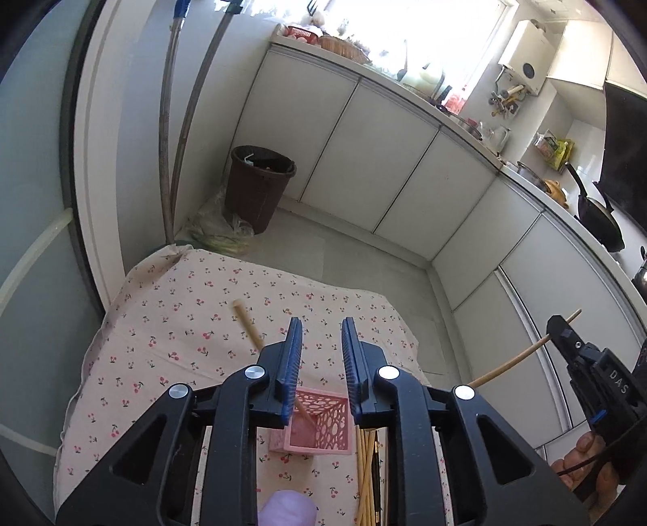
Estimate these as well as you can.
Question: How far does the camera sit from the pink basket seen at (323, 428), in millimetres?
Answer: 286

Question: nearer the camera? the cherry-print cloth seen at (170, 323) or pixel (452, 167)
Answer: cherry-print cloth seen at (170, 323)

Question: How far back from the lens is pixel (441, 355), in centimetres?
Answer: 94.5

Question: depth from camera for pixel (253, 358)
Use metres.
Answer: 0.355

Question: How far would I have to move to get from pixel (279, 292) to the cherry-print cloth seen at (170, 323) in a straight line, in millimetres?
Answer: 215

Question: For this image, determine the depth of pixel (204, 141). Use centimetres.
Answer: 71.2

